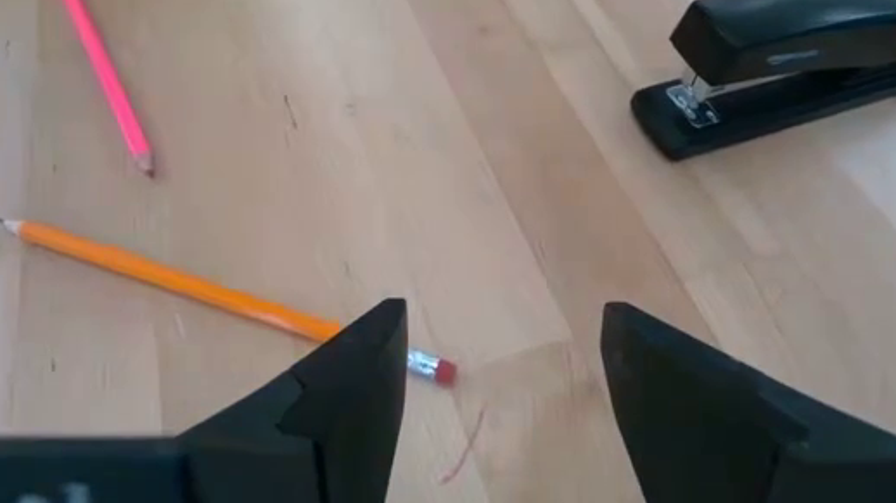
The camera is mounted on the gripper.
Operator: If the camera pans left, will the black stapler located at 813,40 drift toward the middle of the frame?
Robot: No.
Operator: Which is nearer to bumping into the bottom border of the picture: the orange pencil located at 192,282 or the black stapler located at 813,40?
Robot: The orange pencil.
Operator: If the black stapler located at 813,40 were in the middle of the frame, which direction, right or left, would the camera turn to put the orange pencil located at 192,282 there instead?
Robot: Left.
